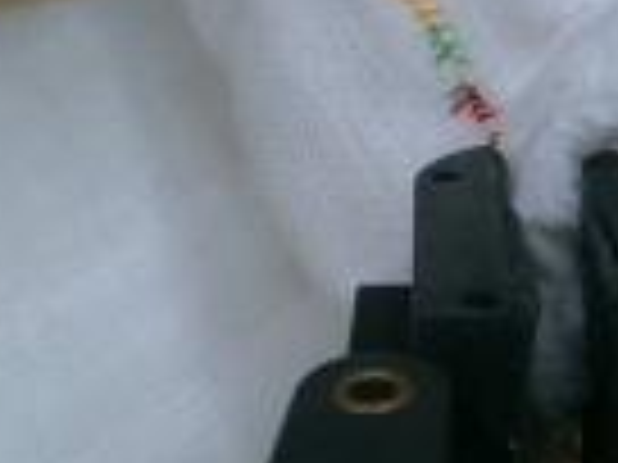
Depth estimate for the spot at pixel (556, 342), please.
87 mm.
how far away is the spot at pixel (493, 297) from the camera in this shot
72 mm.
The spot at pixel (265, 324) — depth?
169 mm.
